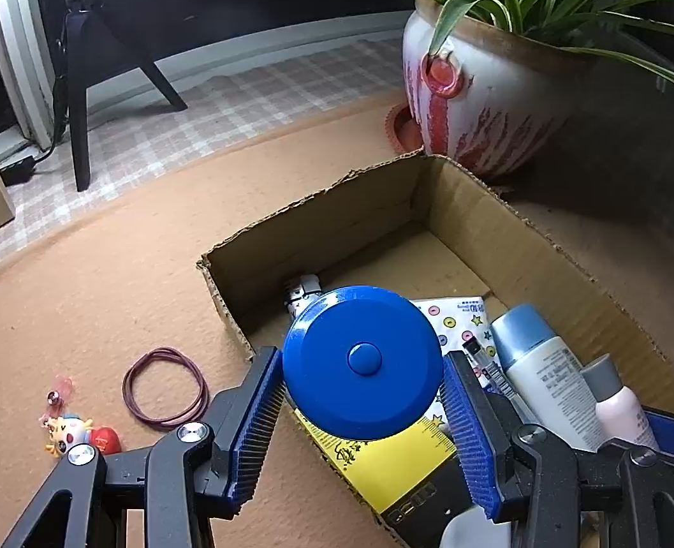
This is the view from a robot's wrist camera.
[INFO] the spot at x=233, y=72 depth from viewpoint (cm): 42.8
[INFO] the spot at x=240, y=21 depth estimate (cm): 43.5
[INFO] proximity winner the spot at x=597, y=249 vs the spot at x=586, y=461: spot at x=586, y=461
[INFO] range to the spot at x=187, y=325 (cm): 23.4
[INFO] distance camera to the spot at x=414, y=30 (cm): 24.9
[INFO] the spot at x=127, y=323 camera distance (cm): 23.0
